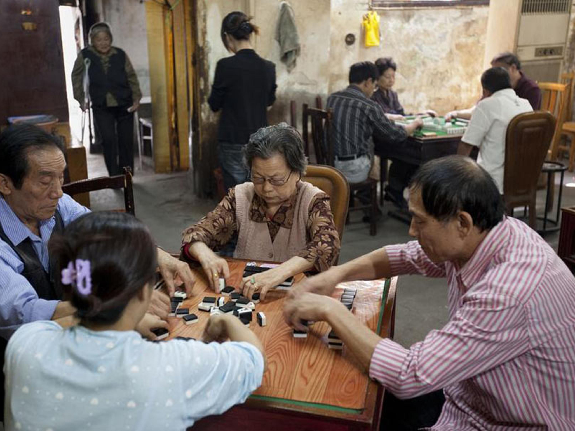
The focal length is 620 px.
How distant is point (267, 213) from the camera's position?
8.65ft

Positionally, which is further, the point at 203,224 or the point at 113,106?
the point at 113,106

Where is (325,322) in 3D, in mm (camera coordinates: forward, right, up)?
(1856, 114, -319)

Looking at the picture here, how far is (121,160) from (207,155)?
1070 mm

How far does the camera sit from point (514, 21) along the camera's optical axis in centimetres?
706

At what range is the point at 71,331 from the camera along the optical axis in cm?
126

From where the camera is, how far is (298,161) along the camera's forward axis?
2507 millimetres

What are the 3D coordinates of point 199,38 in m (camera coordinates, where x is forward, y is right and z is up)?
(5.53, -0.79, 1.59)

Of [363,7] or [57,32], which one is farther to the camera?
[363,7]

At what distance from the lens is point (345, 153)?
5160 mm

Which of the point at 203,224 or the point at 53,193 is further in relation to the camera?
the point at 203,224

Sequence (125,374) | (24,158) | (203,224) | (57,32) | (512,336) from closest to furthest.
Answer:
(125,374) < (512,336) < (24,158) < (203,224) < (57,32)

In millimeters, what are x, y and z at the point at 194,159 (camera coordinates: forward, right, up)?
(6074, -912, 555)

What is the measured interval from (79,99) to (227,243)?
4140 mm

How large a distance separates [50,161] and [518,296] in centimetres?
148

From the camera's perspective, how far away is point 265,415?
1542 millimetres

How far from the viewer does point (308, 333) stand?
1861 mm

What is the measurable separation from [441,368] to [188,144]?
19.0 ft

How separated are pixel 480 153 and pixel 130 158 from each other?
3546 millimetres

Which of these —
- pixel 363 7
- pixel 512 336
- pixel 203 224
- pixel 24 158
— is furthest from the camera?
pixel 363 7

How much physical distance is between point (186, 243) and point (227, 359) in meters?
1.13

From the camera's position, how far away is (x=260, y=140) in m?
2.48

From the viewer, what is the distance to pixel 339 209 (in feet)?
9.57
